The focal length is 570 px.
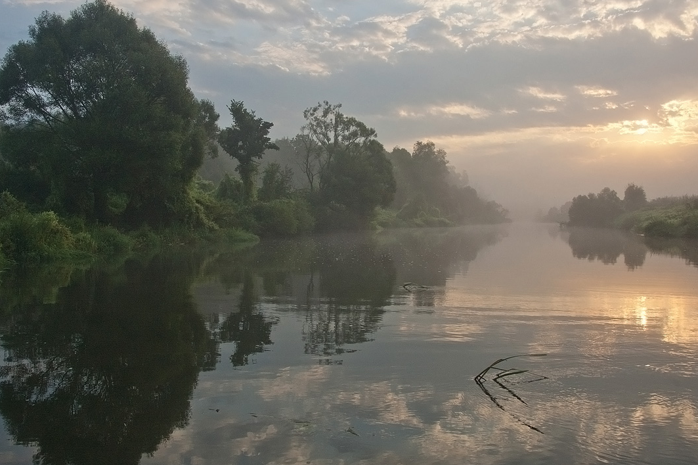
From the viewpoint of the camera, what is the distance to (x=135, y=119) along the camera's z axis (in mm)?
25958

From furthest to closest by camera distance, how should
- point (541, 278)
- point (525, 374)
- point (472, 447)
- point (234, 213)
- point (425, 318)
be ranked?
1. point (234, 213)
2. point (541, 278)
3. point (425, 318)
4. point (525, 374)
5. point (472, 447)

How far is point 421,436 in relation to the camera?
16.5ft

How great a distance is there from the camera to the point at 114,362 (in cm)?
705

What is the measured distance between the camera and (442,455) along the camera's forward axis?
184 inches

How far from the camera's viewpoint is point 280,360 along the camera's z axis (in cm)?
742

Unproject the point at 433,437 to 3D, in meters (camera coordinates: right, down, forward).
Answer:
(0.74, 1.79, 5.01)

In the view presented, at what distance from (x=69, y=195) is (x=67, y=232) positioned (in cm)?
684

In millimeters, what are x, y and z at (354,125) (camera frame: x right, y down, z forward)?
(563, -11575, 61030)

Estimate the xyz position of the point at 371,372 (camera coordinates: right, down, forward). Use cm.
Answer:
(28, 168, 690)

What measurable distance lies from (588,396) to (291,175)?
50.8 m

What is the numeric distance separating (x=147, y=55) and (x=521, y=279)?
21073 millimetres

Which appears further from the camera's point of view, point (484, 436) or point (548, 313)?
point (548, 313)

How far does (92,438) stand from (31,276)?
39.1 ft

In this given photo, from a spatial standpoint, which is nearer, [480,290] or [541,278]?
[480,290]

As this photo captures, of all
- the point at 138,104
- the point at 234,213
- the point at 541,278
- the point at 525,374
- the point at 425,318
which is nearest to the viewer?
the point at 525,374

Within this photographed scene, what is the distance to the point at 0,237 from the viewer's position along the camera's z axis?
1729 cm

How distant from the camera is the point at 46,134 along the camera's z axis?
27016 mm

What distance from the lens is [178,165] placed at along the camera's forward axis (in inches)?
1099

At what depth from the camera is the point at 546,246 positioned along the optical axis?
122ft

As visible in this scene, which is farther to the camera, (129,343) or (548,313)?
(548,313)

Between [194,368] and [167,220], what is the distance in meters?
26.4

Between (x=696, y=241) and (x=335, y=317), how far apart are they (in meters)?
38.0
